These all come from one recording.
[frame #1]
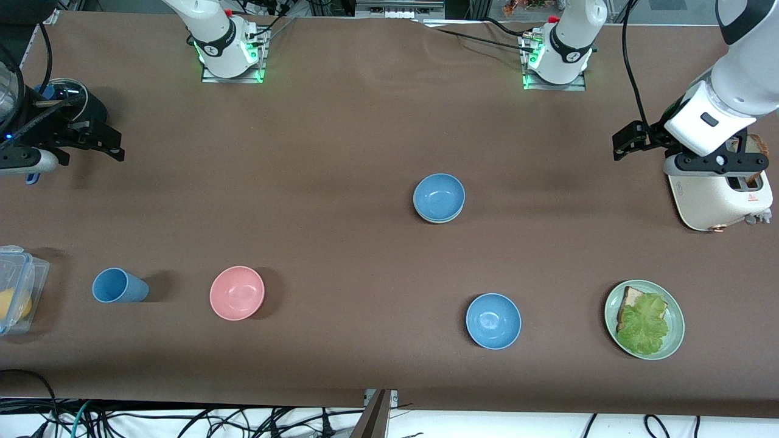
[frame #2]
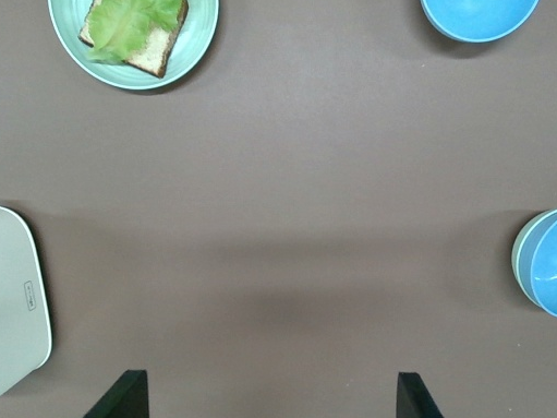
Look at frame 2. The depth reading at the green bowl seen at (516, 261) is 49.9 centimeters.
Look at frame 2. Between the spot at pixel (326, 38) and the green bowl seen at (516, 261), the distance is 35.8 centimeters.
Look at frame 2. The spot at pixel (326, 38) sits 51.8 centimeters from the camera.
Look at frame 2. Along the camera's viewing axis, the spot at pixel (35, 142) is 56.2 centimeters out.
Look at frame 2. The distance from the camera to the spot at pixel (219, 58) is 53.0 centimeters.
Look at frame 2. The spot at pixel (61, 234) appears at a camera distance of 57.7 centimeters.
